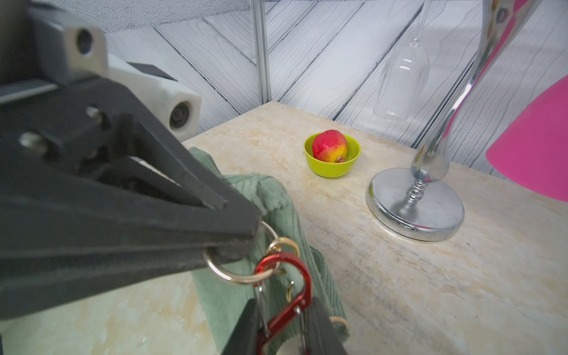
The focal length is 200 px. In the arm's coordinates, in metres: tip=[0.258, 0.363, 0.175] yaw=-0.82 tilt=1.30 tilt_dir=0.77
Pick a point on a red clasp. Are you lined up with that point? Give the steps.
Red clasp: at (306, 277)
Where the gripper would land if lowered straight down: (282, 300)
Error right in the image ≈ 0.011 m
Error up in the image ≈ 0.002 m
Image right, in the arm's axes = (cos(yaw), sin(yaw)) = (cos(-0.82), sin(-0.82)) = (0.682, -0.731)
Image up, in the arm's axes = (-sin(yaw), cos(yaw)) = (0.731, 0.682)
Move = error right × image right + error up × image up = 0.011 × (0.682, -0.731) + 0.002 × (0.731, 0.682) = (0.009, -0.007) m
New position = tip + move = (0.258, 0.363) + (0.009, -0.007) = (0.267, 0.356) m
Distance to move = √(0.009² + (-0.007)²) = 0.011 m
Lined up (within 0.02 m)? 0.011 < 0.02, so yes
